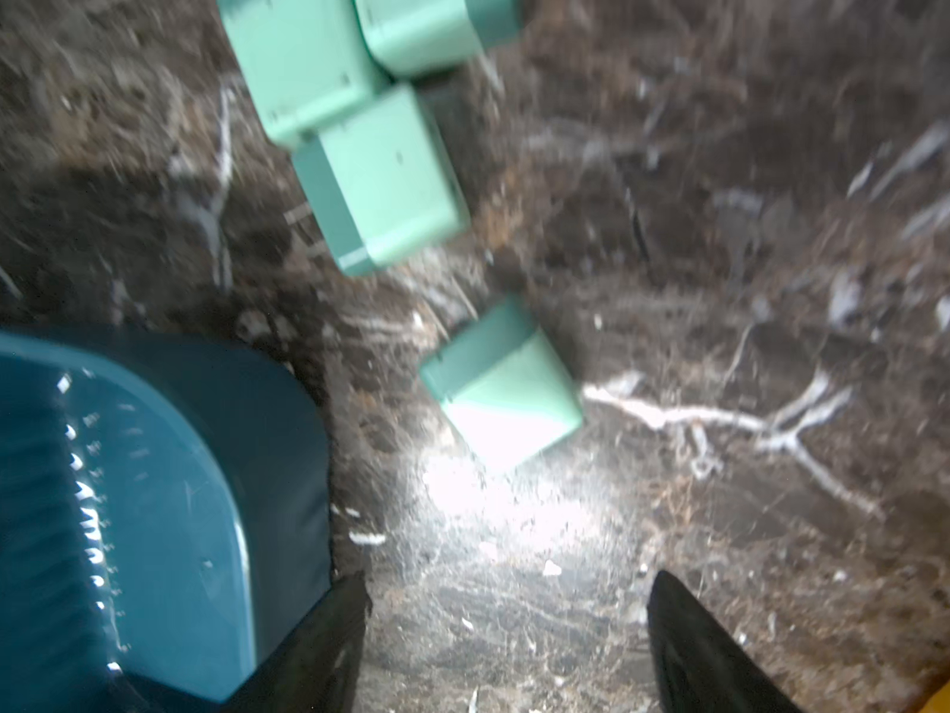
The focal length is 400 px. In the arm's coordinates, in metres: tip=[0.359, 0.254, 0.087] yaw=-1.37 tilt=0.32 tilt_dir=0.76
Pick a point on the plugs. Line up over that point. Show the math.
Plugs: pixel (385, 179)
Going straight down, the gripper lands at: (532, 459)
Error right in the picture ≈ -0.045 m
Error up in the picture ≈ 0.096 m
Picture right, in the arm's axes = (cos(yaw), sin(yaw)) = (cos(-1.37), sin(-1.37)) = (0.199, -0.980)
Picture up, in the arm's axes = (-sin(yaw), cos(yaw)) = (0.980, 0.199)
Move = error right * picture right + error up * picture up = -0.045 * (0.199, -0.980) + 0.096 * (0.980, 0.199) = (0.085, 0.063) m
New position = tip + move = (0.359, 0.254) + (0.085, 0.063) = (0.444, 0.317) m
Length of the move = sqrt(0.085^2 + 0.063^2) = 0.106 m
Already lined up (within 0.02 m)? 0.106 >= 0.02, so no
